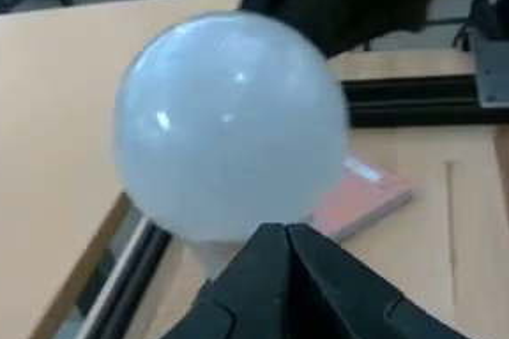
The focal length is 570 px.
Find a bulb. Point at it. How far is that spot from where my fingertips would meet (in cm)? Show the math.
Where the fingertips would meet: pixel (286, 248), depth ≈ 11.0 cm
Bulb: pixel (230, 110), depth ≈ 12.6 cm
Ahead = object depth - fingertip depth = 12.6 - 11.0 = 1.6 cm
Right of the fingertips ≈ -1.1 cm
Down from the fingertips ≈ -2.7 cm
Total distance = √(ahead² + right² + down²) = √(1.6² + (-1.1)² + (-2.7)²) = 3.3 cm
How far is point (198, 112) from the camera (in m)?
0.127
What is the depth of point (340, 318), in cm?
6.9
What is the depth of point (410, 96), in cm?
61.4
